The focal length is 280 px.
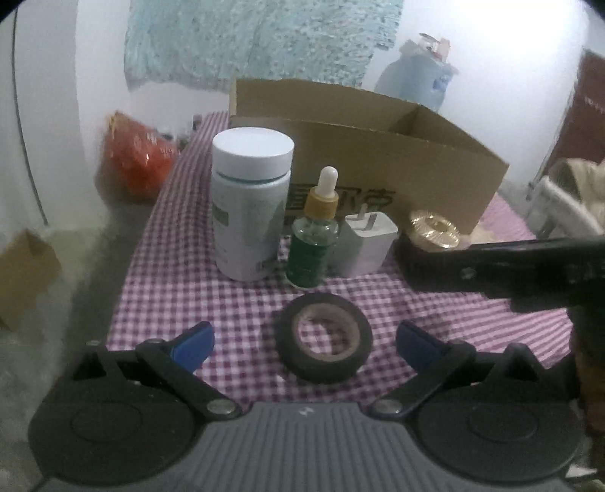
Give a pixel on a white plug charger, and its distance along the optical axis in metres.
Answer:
(366,242), 0.222 metres

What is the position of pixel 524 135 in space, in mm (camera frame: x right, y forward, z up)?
(1929, 1749, 1088)

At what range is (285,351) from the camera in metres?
0.181

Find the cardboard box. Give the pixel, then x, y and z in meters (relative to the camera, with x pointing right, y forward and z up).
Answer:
[378,159], at (0.063, 0.230, 0.086)

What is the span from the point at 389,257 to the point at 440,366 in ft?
0.663

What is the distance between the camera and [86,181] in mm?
750

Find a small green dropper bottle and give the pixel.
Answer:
(313, 242)

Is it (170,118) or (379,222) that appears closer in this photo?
(379,222)

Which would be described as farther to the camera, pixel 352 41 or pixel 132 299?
pixel 352 41

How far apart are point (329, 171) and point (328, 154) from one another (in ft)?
0.182

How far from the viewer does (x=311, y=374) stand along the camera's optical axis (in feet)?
0.568

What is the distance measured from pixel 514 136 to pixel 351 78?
5.255 feet

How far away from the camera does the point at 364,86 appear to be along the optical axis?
135.1 cm

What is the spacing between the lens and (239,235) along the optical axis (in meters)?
0.187

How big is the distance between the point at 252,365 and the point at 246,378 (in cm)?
1.0

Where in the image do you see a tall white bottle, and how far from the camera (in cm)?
(251, 204), 17.0 cm

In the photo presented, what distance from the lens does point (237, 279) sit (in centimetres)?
21.9

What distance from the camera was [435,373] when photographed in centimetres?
7.3

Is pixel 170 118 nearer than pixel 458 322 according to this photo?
No

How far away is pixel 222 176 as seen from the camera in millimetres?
162

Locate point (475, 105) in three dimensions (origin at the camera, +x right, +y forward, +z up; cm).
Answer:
(119.5, 150.1, 107.7)
